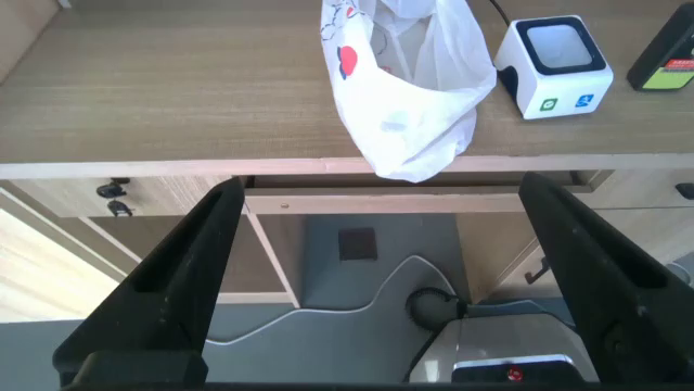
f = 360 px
camera range to the spot at pixel (x=144, y=190):
47.6 cm
nearer to lens (the spot at pixel (x=42, y=366) / the spot at pixel (x=177, y=198)):
The spot at pixel (x=177, y=198)
range to the spot at pixel (x=252, y=343):
97.1 cm
sensor-to-spot at pixel (x=411, y=207) distance:
53.6 cm
depth of the spot at pixel (x=77, y=123):
43.7 cm
measured distance the spot at pixel (x=441, y=207) to the spot at pixel (x=77, y=123):
49.8 cm
